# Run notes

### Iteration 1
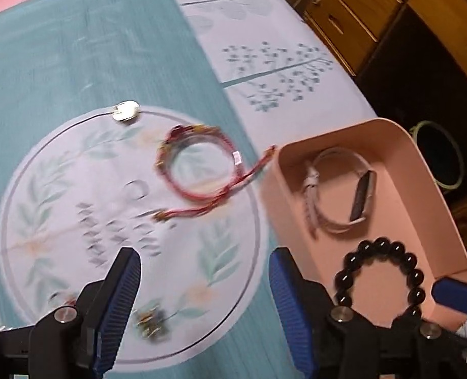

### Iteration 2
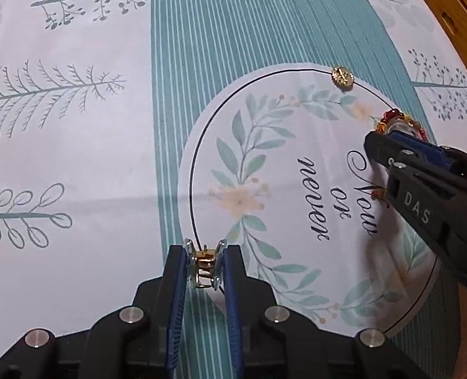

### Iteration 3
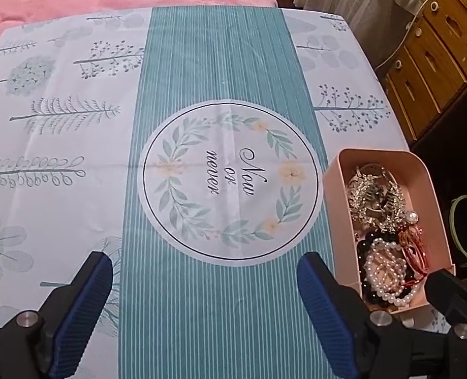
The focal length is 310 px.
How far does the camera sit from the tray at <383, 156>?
~33.1 cm.
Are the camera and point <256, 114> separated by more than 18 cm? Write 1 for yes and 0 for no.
1
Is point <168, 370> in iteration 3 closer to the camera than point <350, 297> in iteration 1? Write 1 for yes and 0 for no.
0
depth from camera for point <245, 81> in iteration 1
~27.3 cm.
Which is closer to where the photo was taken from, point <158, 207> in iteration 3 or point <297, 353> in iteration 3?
Point <297, 353> in iteration 3.
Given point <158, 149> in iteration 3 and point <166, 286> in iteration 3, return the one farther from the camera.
Point <158, 149> in iteration 3.
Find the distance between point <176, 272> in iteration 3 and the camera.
~28.7 cm.
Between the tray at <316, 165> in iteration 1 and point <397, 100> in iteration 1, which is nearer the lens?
The tray at <316, 165> in iteration 1.
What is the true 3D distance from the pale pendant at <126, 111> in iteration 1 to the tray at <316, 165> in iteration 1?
~15.9 cm.
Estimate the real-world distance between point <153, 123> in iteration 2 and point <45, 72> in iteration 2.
~9.0 cm.
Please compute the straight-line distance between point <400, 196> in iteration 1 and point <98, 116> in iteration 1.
~27.1 cm.
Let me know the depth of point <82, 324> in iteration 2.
~13.9 cm.
